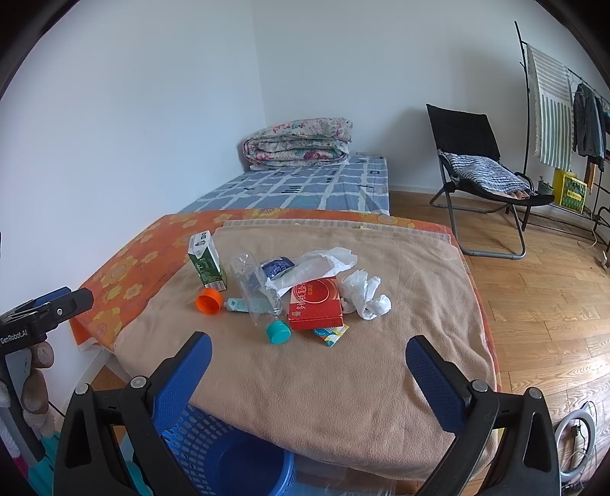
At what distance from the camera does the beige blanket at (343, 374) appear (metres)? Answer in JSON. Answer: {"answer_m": 0.290}
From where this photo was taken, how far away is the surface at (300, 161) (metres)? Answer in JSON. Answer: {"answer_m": 1.465}
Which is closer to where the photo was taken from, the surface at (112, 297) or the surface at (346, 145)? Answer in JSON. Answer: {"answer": "surface at (112, 297)"}
